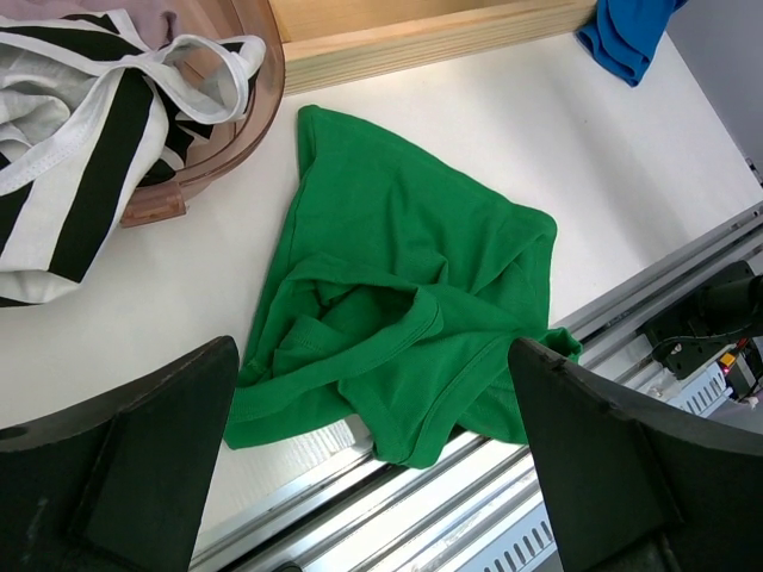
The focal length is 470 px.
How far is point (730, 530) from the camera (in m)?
0.060
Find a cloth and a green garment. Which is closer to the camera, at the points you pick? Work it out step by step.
Cloth: pixel (624, 32), depth ≈ 57.7 cm
Green garment: pixel (417, 237), depth ≈ 43.0 cm
Compare the depths: 43.0 < 57.7
Answer: green garment
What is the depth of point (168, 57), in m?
0.299
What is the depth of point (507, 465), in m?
0.408
